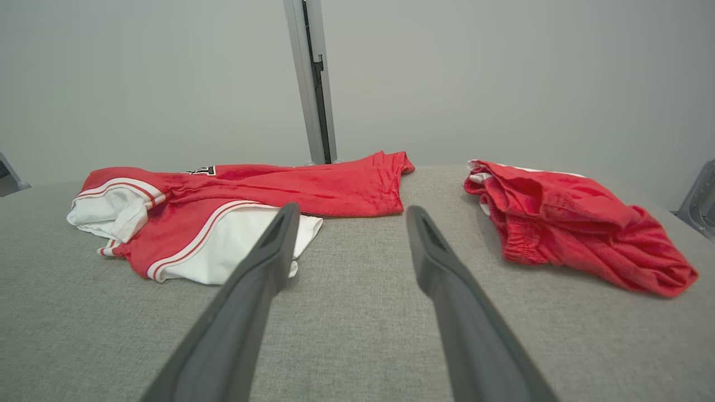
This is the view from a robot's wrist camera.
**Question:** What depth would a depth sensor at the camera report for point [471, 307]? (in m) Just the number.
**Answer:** 0.068

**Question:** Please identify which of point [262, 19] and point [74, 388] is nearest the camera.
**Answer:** point [74, 388]

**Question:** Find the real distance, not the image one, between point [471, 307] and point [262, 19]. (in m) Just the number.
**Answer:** 0.698

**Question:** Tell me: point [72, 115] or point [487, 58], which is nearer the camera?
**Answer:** point [487, 58]

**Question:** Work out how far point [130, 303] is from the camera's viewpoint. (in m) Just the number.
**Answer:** 0.216

